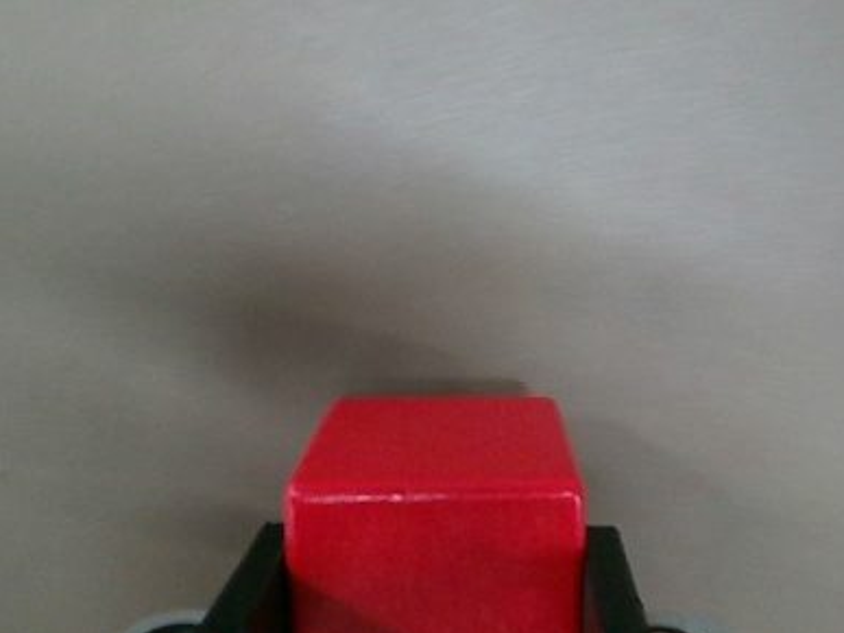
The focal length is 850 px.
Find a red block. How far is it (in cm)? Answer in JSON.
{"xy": [432, 509], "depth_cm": 14.1}
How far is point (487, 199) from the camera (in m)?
0.19
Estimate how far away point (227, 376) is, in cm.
19.5
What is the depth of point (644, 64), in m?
0.19
